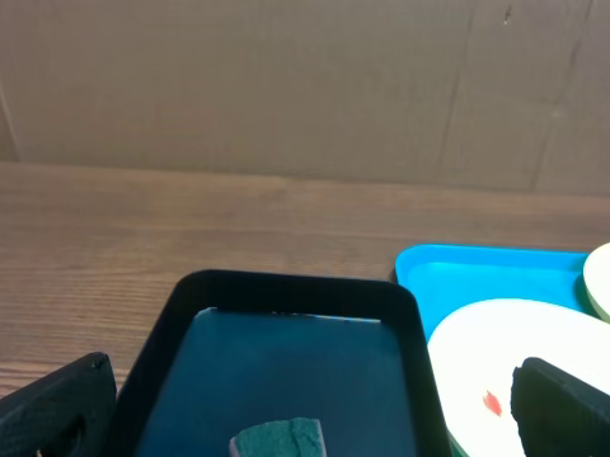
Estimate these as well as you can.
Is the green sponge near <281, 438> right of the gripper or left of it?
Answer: Left.
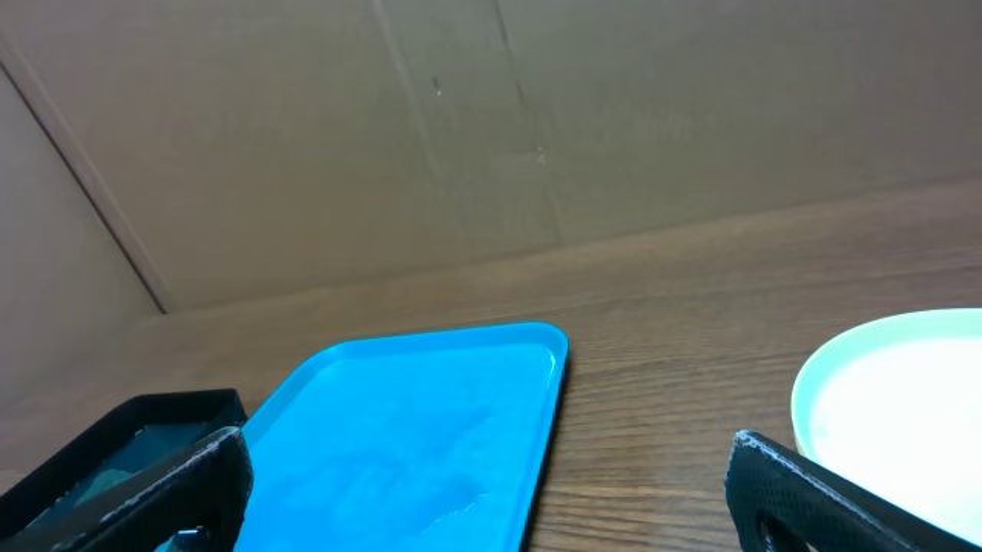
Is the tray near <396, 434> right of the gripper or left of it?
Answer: Left.
